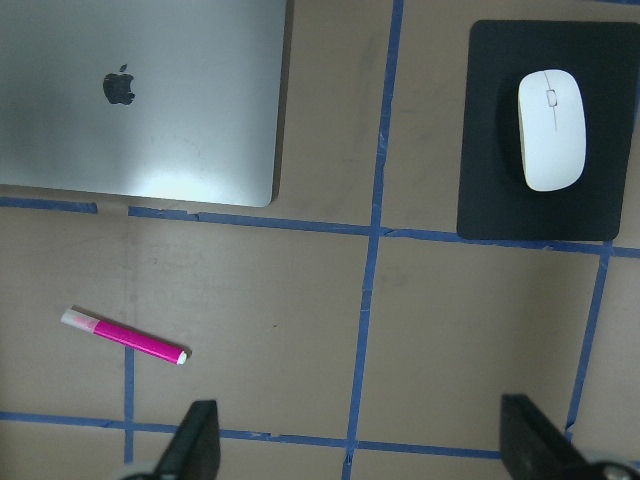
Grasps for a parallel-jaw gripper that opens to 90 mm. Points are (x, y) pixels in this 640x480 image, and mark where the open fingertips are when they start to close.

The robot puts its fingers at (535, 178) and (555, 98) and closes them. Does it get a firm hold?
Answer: No

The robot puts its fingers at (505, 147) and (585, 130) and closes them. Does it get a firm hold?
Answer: Yes

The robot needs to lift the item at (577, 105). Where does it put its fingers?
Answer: [[503, 138], [586, 125]]

